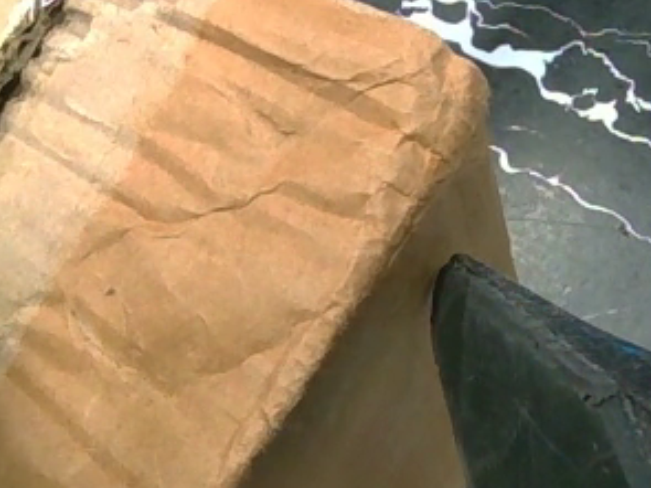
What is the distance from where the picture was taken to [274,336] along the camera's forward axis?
126 millimetres

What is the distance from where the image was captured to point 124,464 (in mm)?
126

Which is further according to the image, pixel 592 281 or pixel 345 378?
pixel 592 281

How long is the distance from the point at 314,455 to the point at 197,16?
0.064m

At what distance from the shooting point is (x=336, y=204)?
127 millimetres

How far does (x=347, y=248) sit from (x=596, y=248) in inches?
8.67

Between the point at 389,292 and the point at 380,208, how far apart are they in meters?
0.013

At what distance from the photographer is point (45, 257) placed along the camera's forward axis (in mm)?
136

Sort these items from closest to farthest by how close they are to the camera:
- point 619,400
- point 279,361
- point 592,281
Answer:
1. point 619,400
2. point 279,361
3. point 592,281

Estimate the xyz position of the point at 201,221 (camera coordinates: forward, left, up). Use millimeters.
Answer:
(131, 17, 3)

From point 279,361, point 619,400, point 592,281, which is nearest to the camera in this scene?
point 619,400

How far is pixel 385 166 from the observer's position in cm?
12.6

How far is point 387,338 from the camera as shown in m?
0.140

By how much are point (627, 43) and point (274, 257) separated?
25.0 cm

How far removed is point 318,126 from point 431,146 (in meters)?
0.015

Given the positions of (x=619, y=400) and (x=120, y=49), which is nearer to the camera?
(x=619, y=400)

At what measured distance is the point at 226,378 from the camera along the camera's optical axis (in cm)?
12.6

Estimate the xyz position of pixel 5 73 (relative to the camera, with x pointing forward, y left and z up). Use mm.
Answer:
(142, 50, 26)

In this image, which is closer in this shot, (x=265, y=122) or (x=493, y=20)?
(x=265, y=122)

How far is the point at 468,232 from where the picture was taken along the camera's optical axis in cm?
14.4

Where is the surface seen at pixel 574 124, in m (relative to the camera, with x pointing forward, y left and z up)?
(0.338, -0.084, 0.041)

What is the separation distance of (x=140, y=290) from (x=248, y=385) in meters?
0.020

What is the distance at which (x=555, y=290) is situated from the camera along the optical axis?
0.329 meters
